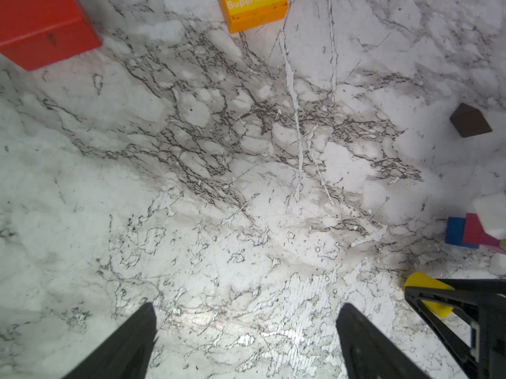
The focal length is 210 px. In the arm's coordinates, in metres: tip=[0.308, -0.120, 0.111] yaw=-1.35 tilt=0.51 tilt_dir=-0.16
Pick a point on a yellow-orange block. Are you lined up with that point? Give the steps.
Yellow-orange block: at (247, 13)
Spot straight below the gripper: (221, 252)
Offset right in the picture ~ 0.022 m
Offset up in the picture ~ 0.201 m
Picture right, in the arm's axes = (cos(yaw), sin(yaw)) = (cos(-1.35), sin(-1.35)) = (0.219, -0.976)
Picture up, in the arm's axes = (-sin(yaw), cos(yaw)) = (0.976, 0.219)
Move = offset right * picture right + offset up * picture up = 0.022 * (0.219, -0.976) + 0.201 * (0.976, 0.219) = (0.201, 0.023) m
Goal = tip + move = (0.308, -0.120) + (0.201, 0.023) = (0.509, -0.097) m
Length of the move = sqrt(0.201**2 + 0.023**2) = 0.202 m
Lined up (within 0.02 m)? 0.202 >= 0.02, so no
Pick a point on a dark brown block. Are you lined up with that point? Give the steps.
Dark brown block: at (468, 120)
Spot straight below the gripper: (221, 252)
Offset right in the picture ~ 0.272 m
Offset up in the picture ~ 0.128 m
Picture right, in the arm's axes = (cos(yaw), sin(yaw)) = (cos(-1.35), sin(-1.35)) = (0.219, -0.976)
Picture up, in the arm's axes = (-sin(yaw), cos(yaw)) = (0.976, 0.219)
Move = offset right * picture right + offset up * picture up = 0.272 * (0.219, -0.976) + 0.128 * (0.976, 0.219) = (0.184, -0.237) m
Goal = tip + move = (0.308, -0.120) + (0.184, -0.237) = (0.492, -0.357) m
Length of the move = sqrt(0.184**2 + (-0.237)**2) = 0.300 m
Lined up (within 0.02 m)? 0.300 >= 0.02, so no
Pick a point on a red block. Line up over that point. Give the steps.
Red block: at (38, 32)
Spot straight below the gripper: (221, 252)
Offset right in the picture ~ -0.128 m
Offset up in the picture ~ 0.156 m
Picture right, in the arm's axes = (cos(yaw), sin(yaw)) = (cos(-1.35), sin(-1.35)) = (0.219, -0.976)
Picture up, in the arm's axes = (-sin(yaw), cos(yaw)) = (0.976, 0.219)
Move = offset right * picture right + offset up * picture up = -0.128 * (0.219, -0.976) + 0.156 * (0.976, 0.219) = (0.124, 0.159) m
Goal = tip + move = (0.308, -0.120) + (0.124, 0.159) = (0.432, 0.039) m
Length of the move = sqrt(0.124**2 + 0.159**2) = 0.202 m
Already lined up (within 0.02 m)? 0.202 >= 0.02, so no
